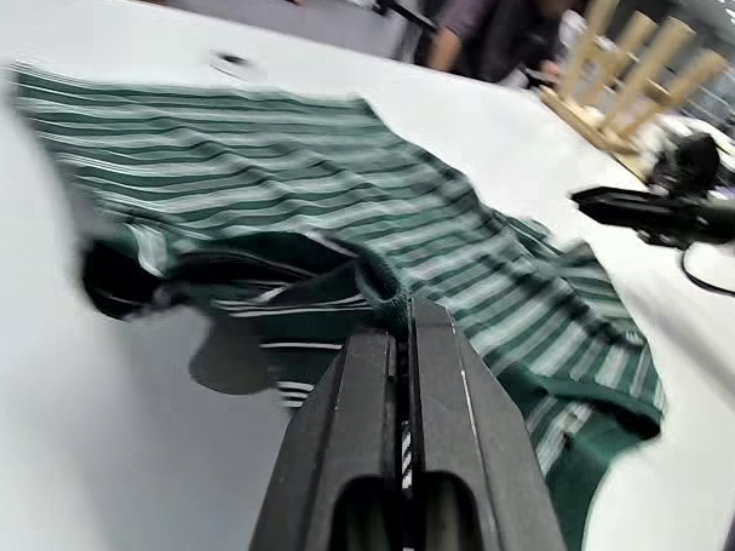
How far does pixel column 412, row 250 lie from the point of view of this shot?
About 31.2 cm.
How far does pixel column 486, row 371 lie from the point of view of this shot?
About 6.6 cm.
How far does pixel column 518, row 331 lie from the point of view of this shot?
About 27.9 cm.
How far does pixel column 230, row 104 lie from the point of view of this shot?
About 38.1 cm.
